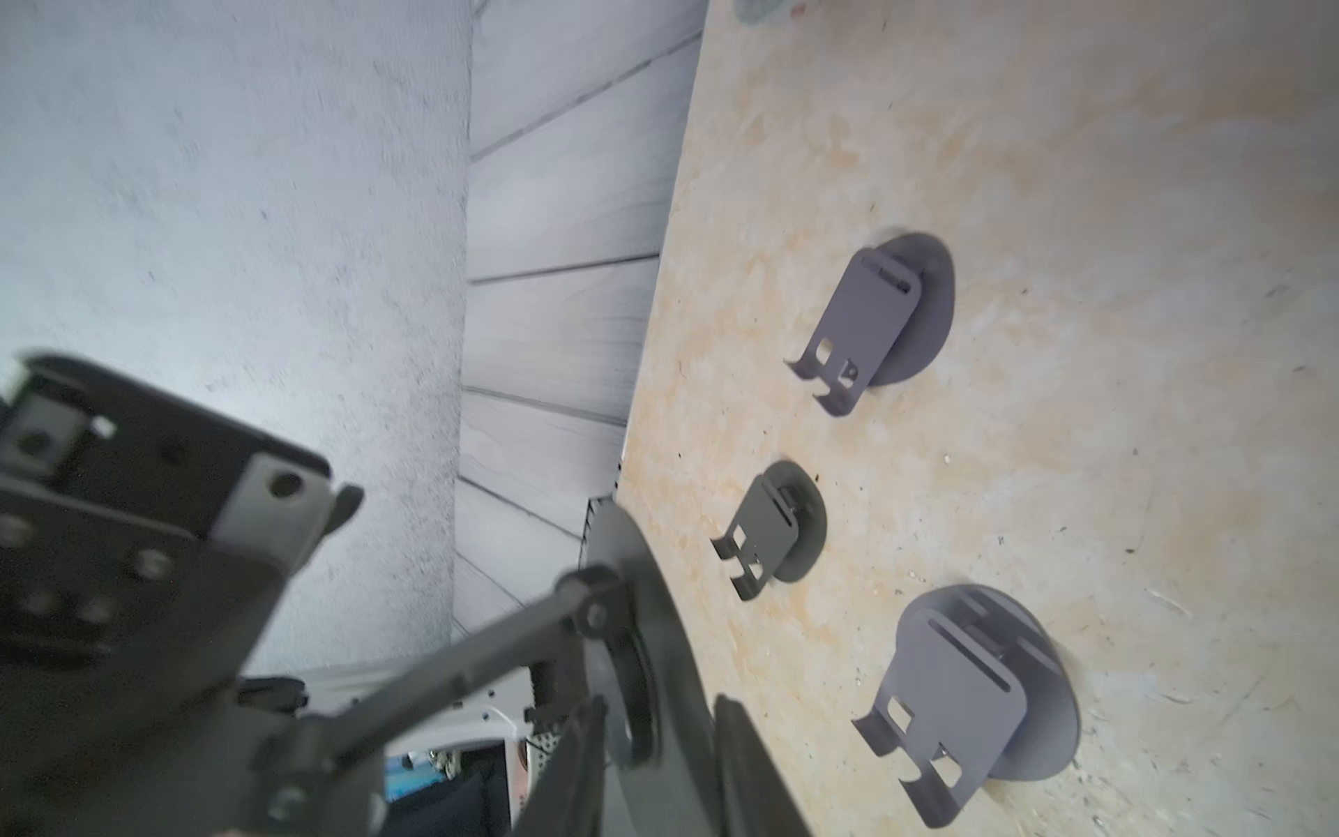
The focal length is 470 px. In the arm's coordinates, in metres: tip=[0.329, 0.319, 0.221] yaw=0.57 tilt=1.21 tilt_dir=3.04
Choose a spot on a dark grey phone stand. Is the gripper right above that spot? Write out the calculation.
Dark grey phone stand: at (978, 681)
Spot straight below the gripper: (1139, 628)
Error right in the picture ≈ -0.051 m
Error up in the picture ≈ -0.030 m
Picture right, in the arm's axes = (cos(yaw), sin(yaw)) = (cos(0.57), sin(0.57)) = (0.842, 0.540)
Picture up, in the arm's axes = (-sin(yaw), cos(yaw)) = (-0.540, 0.842)
Move = error right · picture right + error up · picture up = -0.051 · (0.842, 0.540) + (-0.030) · (-0.540, 0.842) = (-0.027, -0.053) m
Target = tip + move = (0.329, 0.319) + (-0.027, -0.053) = (0.302, 0.266) m
Distance to move = √((-0.027)² + (-0.053)²) = 0.059 m
Lined up (within 0.02 m)? 0.059 ≥ 0.02, so no
